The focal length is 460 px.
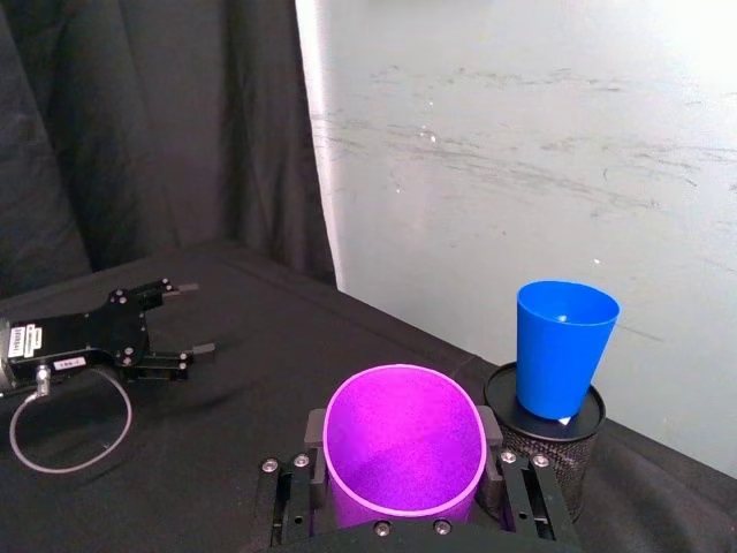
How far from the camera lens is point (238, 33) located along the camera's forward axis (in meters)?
0.839

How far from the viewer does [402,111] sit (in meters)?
0.842

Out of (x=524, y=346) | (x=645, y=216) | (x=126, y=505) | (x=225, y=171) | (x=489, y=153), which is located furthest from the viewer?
(x=225, y=171)

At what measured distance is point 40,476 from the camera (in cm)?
39.2

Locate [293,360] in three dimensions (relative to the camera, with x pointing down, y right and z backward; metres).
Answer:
(0.098, -0.089, -0.539)

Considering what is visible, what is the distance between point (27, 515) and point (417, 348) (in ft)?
1.306

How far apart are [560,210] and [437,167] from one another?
24.1 cm

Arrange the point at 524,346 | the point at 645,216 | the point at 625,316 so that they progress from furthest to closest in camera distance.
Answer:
the point at 625,316 > the point at 645,216 > the point at 524,346

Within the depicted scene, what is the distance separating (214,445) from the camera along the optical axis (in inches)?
16.55

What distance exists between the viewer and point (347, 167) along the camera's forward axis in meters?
1.010

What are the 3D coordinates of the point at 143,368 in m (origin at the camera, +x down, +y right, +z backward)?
(0.075, -0.185, -0.372)

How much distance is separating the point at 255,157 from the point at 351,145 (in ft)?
0.675

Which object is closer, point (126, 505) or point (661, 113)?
point (126, 505)

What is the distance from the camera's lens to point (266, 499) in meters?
0.128

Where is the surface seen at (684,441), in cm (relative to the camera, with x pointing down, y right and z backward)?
(24.1, 46.5, -65.9)

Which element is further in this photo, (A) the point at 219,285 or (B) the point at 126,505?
(A) the point at 219,285

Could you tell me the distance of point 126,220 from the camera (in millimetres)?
830

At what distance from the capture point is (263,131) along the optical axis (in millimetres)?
938

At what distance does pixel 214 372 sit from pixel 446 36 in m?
0.617

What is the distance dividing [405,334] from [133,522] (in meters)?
0.348

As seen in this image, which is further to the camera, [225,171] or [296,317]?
[225,171]

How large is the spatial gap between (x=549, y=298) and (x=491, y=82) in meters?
0.490

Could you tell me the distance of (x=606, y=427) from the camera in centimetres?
43.0
